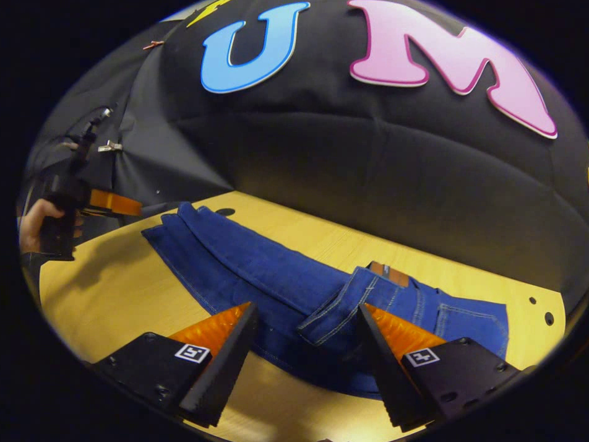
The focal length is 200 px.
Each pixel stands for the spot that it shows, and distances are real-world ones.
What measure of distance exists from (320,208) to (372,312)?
353 mm

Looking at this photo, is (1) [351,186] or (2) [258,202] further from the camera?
(2) [258,202]

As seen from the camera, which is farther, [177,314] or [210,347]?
[177,314]

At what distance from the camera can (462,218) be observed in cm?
25.8

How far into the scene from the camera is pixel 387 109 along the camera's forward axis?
0.786 ft

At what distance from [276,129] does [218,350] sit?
1.427 feet

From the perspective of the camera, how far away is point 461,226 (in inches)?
10.42

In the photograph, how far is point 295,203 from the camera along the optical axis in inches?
19.80

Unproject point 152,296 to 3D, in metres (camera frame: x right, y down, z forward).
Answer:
(-0.220, 0.127, 0.224)

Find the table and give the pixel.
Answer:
(97, 295)

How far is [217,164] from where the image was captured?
0.610m

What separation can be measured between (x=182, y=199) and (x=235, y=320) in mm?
735

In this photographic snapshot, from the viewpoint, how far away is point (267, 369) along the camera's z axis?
0.147 meters

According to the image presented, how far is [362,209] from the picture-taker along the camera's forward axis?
0.389m

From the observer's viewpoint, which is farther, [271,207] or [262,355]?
[271,207]

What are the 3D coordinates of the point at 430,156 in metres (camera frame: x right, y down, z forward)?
(0.212, -0.118, 0.243)

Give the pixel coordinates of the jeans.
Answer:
[258, 270]

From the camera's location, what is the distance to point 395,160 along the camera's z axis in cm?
28.7

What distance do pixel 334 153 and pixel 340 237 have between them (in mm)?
194
